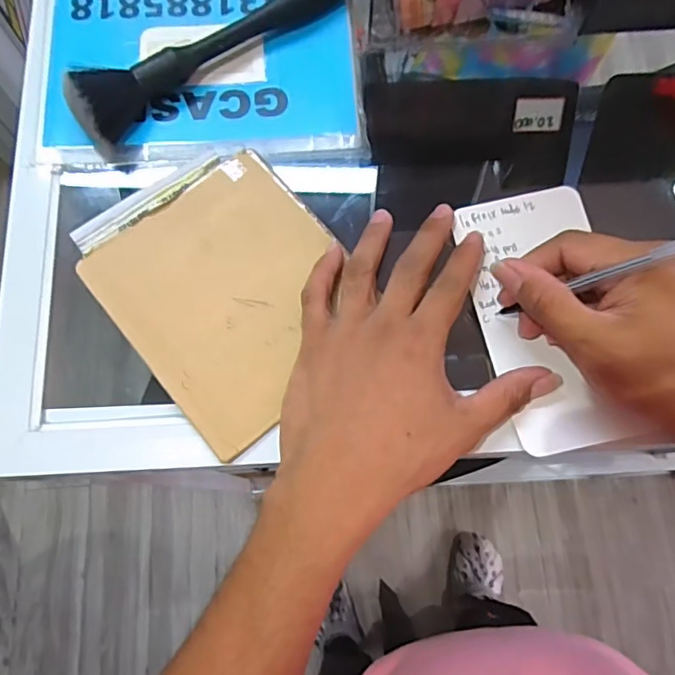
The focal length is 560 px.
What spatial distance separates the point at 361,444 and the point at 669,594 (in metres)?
1.279

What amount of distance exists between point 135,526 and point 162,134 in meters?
1.112

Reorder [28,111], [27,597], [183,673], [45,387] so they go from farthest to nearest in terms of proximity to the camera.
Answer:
1. [27,597]
2. [28,111]
3. [45,387]
4. [183,673]

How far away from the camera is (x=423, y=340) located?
0.967 feet

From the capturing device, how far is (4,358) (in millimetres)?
331

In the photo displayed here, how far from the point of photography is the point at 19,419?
320 millimetres

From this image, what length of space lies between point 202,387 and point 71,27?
28.0 centimetres

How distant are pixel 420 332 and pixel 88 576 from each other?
1248 millimetres

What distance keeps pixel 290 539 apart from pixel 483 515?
1134mm

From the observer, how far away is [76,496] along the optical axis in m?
1.283

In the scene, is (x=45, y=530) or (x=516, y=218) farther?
(x=45, y=530)

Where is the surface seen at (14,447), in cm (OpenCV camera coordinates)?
(-18.3, 6.3, 31.4)

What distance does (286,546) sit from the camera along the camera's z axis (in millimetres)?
262

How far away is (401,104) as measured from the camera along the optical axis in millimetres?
462

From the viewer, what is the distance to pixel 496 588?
121.4 centimetres

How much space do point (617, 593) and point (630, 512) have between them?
0.181 m

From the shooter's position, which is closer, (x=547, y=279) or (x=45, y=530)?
(x=547, y=279)

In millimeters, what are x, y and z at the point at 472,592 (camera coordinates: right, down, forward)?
(292, 553, 1188)

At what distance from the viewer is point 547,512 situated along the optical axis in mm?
1288

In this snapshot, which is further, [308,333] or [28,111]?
[28,111]

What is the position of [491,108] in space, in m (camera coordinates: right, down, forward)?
(0.126, -0.187, 0.459)

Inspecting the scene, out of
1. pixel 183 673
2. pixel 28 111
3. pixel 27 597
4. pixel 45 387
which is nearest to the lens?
pixel 183 673

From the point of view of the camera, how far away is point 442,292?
315 mm
